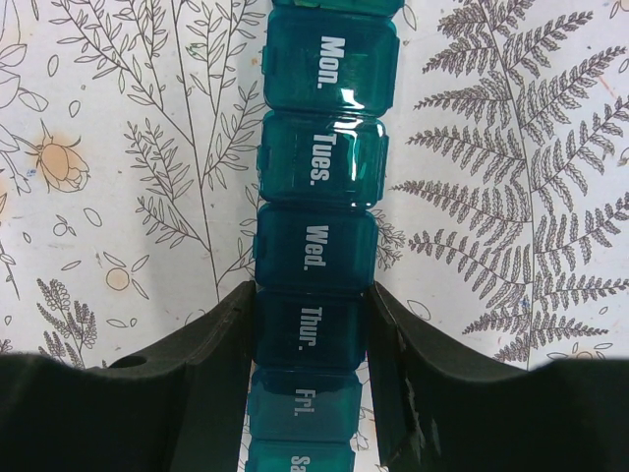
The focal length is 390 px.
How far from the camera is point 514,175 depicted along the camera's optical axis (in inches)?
5.75

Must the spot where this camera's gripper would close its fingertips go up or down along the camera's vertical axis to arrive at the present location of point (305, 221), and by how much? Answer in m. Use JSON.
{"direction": "up", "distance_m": 0.025}

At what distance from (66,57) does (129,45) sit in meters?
0.02

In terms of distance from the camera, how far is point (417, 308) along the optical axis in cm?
15.6

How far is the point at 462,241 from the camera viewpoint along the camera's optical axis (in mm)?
151

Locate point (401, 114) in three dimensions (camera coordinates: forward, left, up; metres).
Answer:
(0.141, -0.032, 0.046)

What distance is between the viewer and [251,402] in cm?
13.7

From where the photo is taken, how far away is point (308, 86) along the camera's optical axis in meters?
0.12

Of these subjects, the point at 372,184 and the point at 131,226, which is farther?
the point at 131,226

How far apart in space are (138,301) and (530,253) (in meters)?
0.16

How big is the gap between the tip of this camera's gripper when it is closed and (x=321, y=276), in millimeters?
23

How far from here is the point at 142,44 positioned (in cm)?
13.4

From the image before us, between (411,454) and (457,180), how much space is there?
0.10 meters

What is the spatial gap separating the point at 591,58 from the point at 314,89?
0.342 ft

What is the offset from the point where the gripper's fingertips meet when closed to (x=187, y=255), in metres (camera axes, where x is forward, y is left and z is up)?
(0.000, 0.048, 0.013)

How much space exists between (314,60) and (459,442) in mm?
104

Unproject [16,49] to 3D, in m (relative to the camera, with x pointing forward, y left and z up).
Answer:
(0.133, 0.104, 0.066)

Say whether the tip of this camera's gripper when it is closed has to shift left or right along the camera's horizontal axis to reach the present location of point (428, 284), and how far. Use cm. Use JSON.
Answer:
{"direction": "right", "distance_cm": 4.7}

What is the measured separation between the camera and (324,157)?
0.393 ft

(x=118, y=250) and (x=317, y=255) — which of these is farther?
(x=118, y=250)

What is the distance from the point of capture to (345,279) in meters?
0.13

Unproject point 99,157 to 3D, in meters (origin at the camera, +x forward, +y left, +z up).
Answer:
(0.141, 0.079, 0.030)

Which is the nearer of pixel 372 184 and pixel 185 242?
pixel 372 184

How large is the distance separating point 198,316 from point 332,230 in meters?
0.07

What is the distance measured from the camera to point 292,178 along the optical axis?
121 mm
